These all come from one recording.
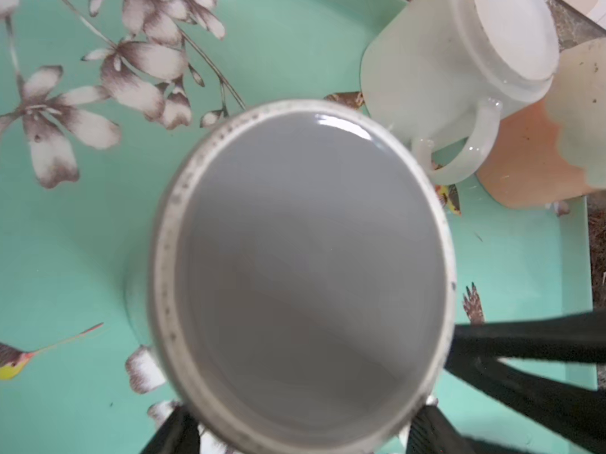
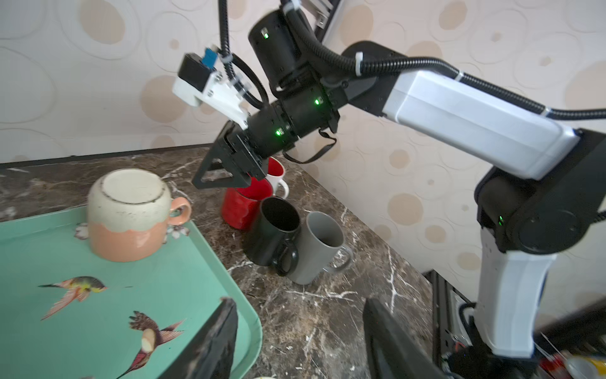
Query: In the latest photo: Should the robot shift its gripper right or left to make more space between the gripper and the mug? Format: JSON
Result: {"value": "right"}
